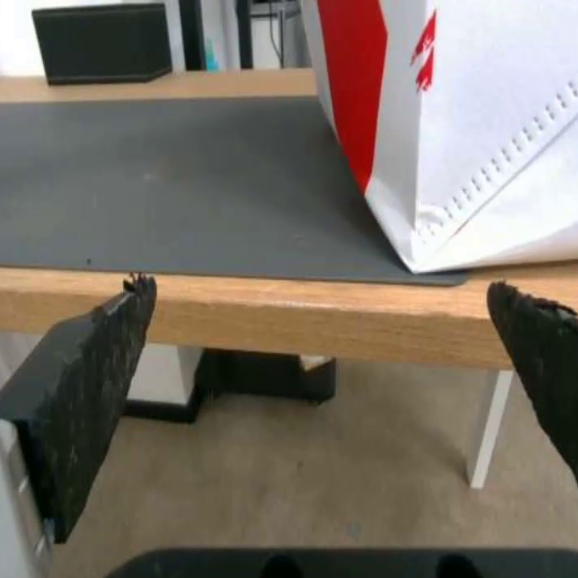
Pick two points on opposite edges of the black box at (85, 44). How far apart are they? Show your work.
Actual span ~ 23.1 cm
Edge pixels: (40, 47), (168, 40)
Span in the image = sqrt((168 - 40)**2 + (47 - 40)**2) = 128 px
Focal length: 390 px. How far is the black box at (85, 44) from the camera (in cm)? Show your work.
Depth = focal length * actual span / span in the image = 390 * 23.1 / 128 = 70.4 cm
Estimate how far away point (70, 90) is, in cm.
70.1
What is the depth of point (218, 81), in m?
0.696
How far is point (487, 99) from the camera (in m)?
0.194
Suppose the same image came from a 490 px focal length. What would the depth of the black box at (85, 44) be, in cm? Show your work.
Depth = focal length * actual span / span in the image = 490 * 23.1 / 128 = 88.4 cm
